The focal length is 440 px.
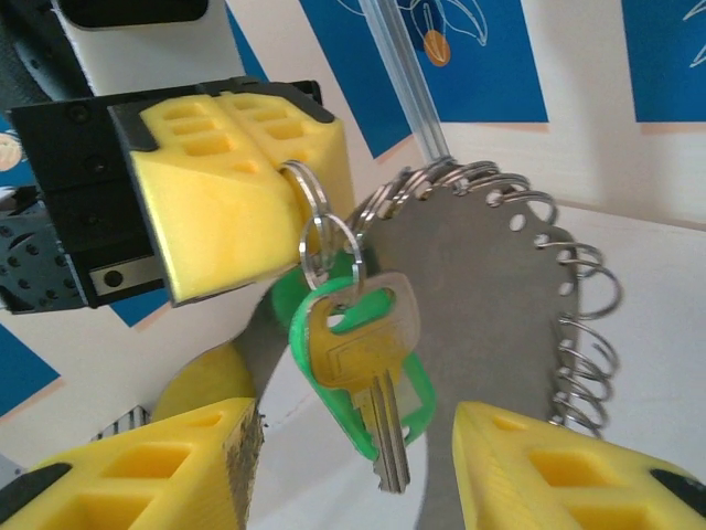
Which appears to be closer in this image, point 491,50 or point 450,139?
point 491,50

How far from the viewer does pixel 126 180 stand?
135 millimetres

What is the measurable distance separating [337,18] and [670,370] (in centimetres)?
68.4

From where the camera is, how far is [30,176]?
58.9 cm

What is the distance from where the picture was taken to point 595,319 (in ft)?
1.48

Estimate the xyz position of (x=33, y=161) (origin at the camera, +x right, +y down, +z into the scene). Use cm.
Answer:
(-9.0, -2.9, 12.1)

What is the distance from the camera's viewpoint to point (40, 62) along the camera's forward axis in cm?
17.6

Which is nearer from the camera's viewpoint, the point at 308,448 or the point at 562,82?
the point at 308,448

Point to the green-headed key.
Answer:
(364,343)

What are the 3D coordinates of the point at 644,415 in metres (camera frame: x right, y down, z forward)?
(0.255, 0.131, 0.372)

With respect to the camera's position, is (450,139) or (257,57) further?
(450,139)

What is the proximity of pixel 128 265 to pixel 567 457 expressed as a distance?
140 mm

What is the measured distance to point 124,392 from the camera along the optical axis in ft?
2.38

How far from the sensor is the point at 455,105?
76.3 cm

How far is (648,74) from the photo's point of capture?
46.9 centimetres

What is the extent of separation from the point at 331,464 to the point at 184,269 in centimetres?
44.0

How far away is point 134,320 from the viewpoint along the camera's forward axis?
0.70m

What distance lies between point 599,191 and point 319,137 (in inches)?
25.01
